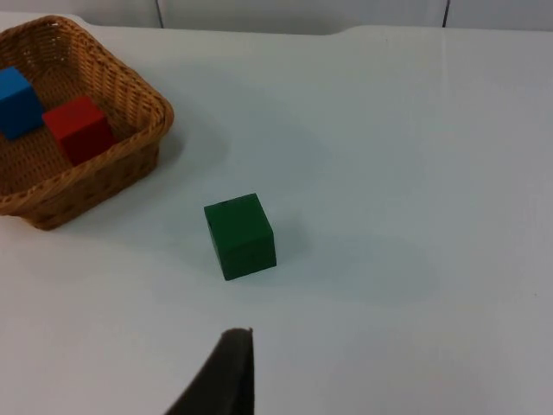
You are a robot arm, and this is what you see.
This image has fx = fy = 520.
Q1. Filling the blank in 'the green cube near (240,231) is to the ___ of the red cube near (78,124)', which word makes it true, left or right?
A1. Right.

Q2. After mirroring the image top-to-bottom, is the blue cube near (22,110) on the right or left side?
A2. Left.

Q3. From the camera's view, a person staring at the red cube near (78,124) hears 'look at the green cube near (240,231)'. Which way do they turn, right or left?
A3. Right.

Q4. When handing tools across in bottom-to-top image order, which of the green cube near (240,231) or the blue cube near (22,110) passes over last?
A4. The blue cube.

